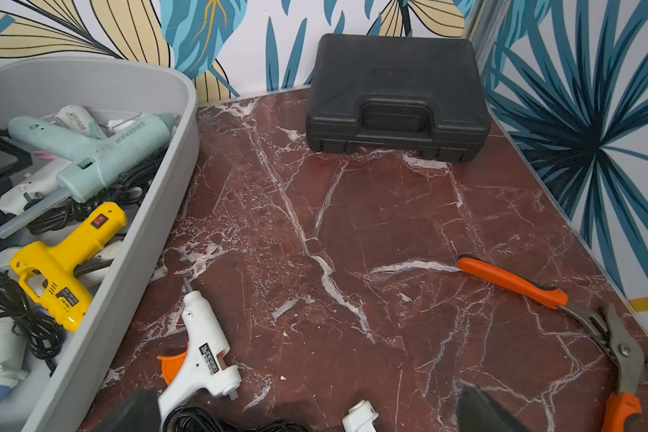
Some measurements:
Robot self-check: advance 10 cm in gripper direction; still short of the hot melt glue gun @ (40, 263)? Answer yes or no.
yes

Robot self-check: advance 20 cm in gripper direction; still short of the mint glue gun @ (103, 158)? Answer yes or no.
yes

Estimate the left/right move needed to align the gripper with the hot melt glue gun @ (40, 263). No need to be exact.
It's 27 cm to the left.

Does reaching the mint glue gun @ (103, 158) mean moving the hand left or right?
Left for the mint glue gun @ (103, 158).

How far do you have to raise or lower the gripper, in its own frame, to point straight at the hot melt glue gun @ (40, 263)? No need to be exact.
You'd move 9 cm down.

